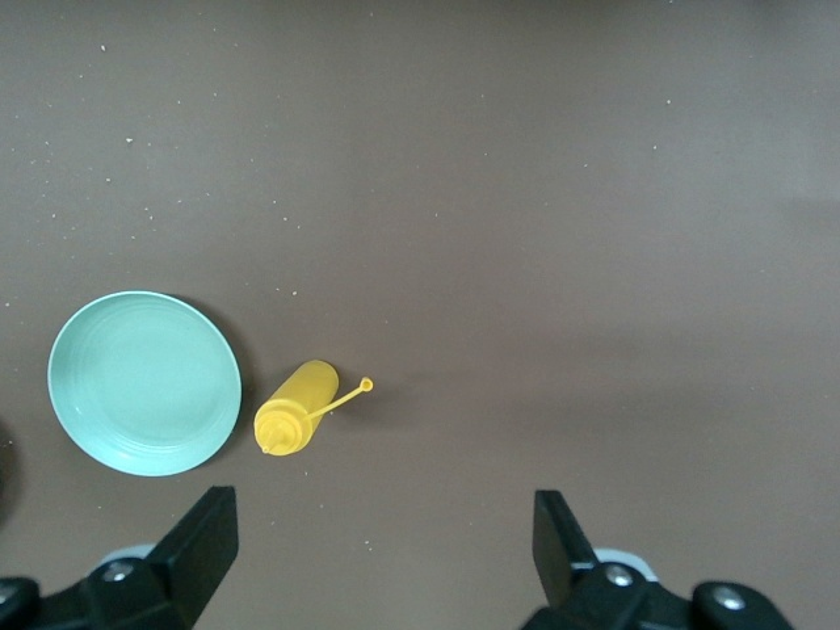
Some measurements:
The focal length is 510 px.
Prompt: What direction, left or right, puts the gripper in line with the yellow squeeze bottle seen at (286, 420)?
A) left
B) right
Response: A

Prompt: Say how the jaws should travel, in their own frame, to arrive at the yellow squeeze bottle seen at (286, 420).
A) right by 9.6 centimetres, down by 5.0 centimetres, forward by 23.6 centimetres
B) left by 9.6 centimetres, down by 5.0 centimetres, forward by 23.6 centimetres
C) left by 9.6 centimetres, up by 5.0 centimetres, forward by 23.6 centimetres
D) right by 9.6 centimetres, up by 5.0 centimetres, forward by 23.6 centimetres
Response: B

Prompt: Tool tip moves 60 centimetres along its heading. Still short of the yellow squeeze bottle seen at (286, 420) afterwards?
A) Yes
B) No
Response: B

